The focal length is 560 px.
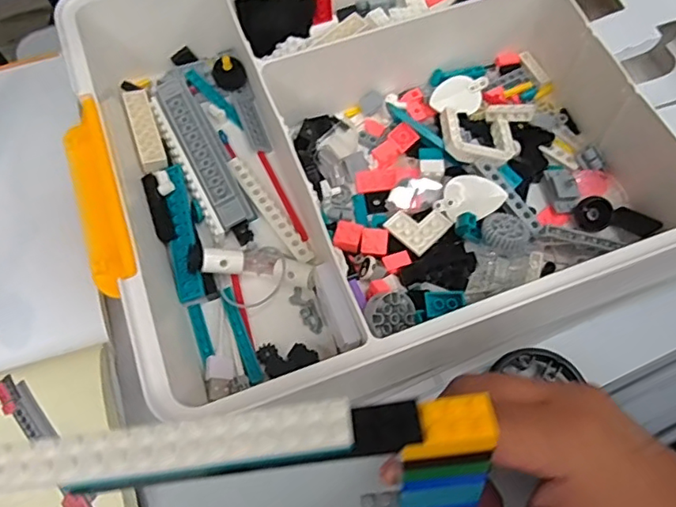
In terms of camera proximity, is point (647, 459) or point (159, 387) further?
point (159, 387)

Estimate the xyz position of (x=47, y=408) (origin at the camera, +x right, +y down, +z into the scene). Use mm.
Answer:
(-161, 86, 308)

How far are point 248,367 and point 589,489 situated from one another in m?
0.190

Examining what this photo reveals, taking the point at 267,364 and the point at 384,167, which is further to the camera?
the point at 384,167

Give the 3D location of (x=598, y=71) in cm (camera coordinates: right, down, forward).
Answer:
(16.5, -11.5, 35.8)

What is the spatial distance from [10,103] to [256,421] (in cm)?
37.5

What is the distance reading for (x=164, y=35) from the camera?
0.419 metres

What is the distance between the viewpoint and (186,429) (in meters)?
0.182

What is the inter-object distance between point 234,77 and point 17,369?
0.239 meters

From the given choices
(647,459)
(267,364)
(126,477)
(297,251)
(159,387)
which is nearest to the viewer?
(126,477)

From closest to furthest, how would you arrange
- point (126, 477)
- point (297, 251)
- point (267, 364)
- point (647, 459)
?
point (126, 477), point (647, 459), point (267, 364), point (297, 251)

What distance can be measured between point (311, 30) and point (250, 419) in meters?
0.337

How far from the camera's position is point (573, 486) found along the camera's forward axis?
20.9cm

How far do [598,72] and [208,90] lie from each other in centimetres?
26.8

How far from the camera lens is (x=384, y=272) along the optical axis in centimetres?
34.2

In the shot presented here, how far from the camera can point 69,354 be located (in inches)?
12.95

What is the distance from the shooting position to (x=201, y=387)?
0.317 metres

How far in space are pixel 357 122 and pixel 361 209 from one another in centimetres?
7.3

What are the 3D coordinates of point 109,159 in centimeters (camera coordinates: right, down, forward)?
(-12.9, -5.3, 32.2)

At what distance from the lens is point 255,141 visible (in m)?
0.398

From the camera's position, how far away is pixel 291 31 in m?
0.440

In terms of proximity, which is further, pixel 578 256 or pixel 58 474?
pixel 578 256

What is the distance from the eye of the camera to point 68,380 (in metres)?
0.317
